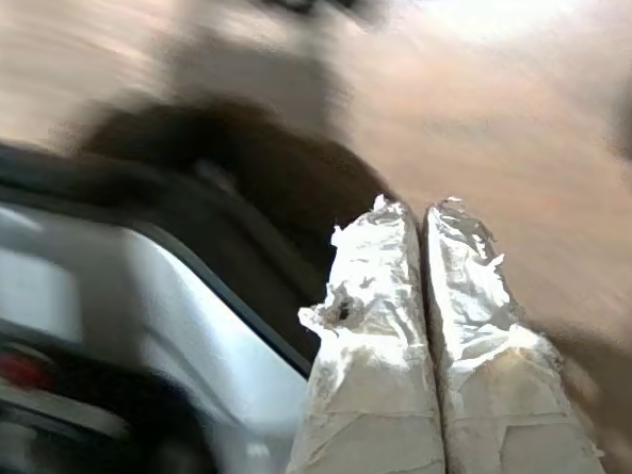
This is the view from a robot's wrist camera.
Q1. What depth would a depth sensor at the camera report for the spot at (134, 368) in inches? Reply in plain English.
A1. Roughly 17.0 in from the viewpoint.

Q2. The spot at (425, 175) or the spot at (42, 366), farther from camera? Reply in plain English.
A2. I think the spot at (425, 175).

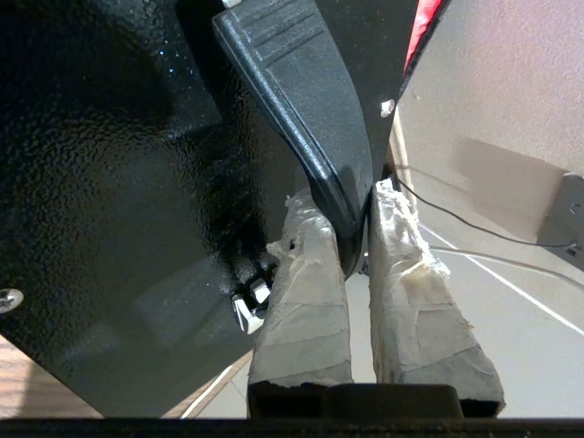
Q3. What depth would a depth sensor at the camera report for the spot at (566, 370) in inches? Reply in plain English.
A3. Roughly 25.6 in from the viewpoint.

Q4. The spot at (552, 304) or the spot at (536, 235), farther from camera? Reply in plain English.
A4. I think the spot at (552, 304).

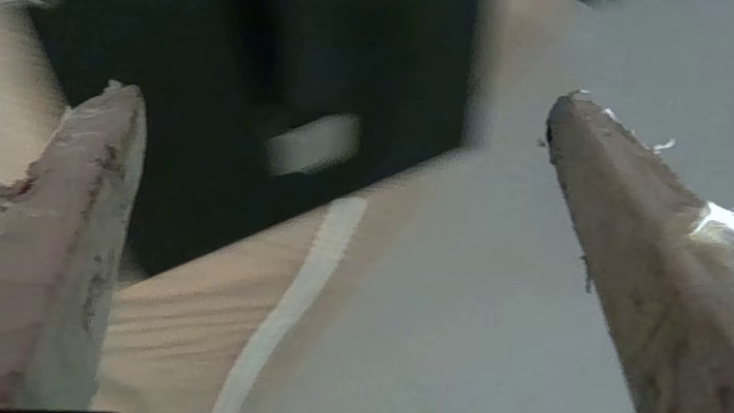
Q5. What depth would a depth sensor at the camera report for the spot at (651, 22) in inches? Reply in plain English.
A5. Roughly 17.8 in from the viewpoint.

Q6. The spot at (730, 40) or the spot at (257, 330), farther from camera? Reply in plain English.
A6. I think the spot at (257, 330).

